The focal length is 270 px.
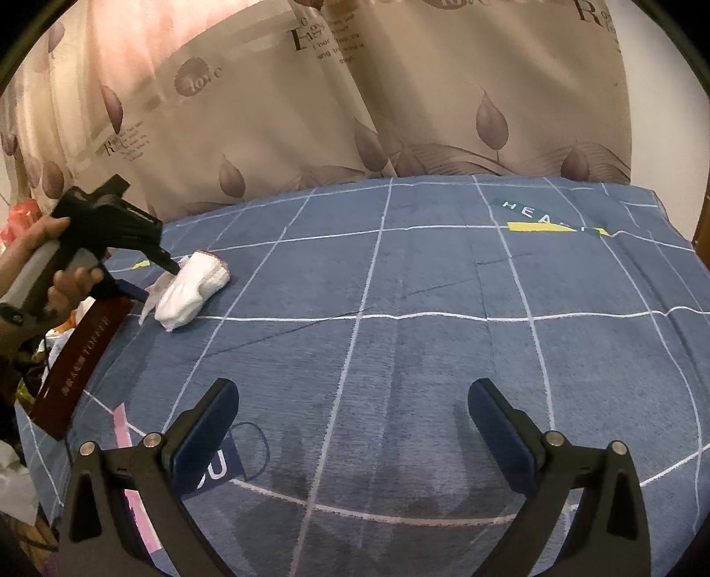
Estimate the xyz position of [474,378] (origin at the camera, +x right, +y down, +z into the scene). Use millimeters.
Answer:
(68, 43, 139)

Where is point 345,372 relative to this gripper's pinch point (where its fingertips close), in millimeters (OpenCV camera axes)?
(-6, 6, 32)

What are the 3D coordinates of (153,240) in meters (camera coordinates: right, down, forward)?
(-0.215, -0.065, 0.230)

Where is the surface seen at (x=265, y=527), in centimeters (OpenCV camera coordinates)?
(-4.4, 11.2, 9.6)

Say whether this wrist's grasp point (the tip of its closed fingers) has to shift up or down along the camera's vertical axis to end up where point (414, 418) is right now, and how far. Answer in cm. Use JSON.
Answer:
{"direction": "down", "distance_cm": 2.4}

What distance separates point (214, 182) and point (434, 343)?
49.6 centimetres

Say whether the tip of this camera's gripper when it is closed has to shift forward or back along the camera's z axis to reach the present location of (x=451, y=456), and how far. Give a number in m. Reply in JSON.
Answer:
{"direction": "back", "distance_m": 0.019}

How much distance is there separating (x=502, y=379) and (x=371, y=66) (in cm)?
38.5

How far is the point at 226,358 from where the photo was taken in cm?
19.0

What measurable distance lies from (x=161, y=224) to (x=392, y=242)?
0.796 feet

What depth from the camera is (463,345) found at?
15.7cm

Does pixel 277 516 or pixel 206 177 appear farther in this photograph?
pixel 206 177

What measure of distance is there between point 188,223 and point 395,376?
53.0 cm

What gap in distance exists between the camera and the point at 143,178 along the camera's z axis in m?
0.442

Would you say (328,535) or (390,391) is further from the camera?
(390,391)

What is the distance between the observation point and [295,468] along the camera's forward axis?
12.0 centimetres

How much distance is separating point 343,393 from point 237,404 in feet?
0.219

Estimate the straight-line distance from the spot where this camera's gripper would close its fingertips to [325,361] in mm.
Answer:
46

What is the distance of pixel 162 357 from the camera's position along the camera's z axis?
0.203 metres

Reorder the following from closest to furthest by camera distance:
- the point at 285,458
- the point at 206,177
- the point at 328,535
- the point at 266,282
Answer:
the point at 328,535
the point at 285,458
the point at 266,282
the point at 206,177

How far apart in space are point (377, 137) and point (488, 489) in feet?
1.328

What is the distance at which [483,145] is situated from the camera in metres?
0.330

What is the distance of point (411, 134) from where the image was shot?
1.113ft

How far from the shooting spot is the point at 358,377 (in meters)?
0.157

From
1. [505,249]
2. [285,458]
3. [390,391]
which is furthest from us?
[505,249]

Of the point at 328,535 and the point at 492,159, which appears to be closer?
the point at 328,535

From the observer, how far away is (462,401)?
0.131 m
